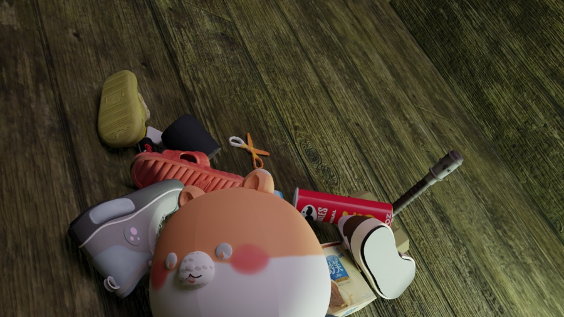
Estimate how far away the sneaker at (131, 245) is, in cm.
94.4
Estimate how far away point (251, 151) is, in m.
1.372
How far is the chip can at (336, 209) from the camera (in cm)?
131.1
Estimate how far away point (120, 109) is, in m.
1.074
